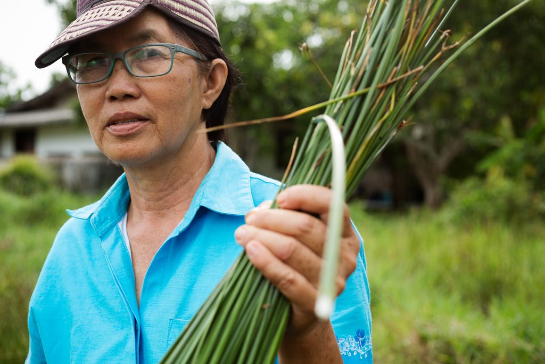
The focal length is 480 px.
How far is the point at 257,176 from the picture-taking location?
1.53 metres

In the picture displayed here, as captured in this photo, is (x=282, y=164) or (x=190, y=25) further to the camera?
(x=282, y=164)

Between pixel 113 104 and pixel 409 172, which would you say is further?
pixel 409 172

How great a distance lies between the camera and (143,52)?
1306 mm

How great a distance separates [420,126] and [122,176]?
41.4 ft

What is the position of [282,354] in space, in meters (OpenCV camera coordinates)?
(0.02, 0.37, 1.04)

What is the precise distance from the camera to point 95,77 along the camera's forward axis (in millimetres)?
1357

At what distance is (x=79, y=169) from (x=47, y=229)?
20.4 feet

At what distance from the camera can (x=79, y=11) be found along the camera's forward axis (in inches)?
56.7

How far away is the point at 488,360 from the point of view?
343 cm

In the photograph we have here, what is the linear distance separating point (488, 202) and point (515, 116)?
4964 millimetres

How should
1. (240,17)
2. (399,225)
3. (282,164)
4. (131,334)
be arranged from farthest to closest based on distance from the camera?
(282,164), (240,17), (399,225), (131,334)

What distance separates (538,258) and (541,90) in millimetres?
5573

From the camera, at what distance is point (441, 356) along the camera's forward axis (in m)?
3.57

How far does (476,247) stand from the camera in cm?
579

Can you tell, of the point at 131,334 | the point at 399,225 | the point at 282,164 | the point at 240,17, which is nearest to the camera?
the point at 131,334

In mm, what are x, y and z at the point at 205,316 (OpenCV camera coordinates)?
(-129, 259, 927)

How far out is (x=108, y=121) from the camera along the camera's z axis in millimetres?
1351

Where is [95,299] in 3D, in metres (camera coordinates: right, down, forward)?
(-0.52, 0.35, 1.43)

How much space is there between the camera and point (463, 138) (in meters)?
13.0

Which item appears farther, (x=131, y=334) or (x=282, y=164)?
(x=282, y=164)

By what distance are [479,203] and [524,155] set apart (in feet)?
3.61

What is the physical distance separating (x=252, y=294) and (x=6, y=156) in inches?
834
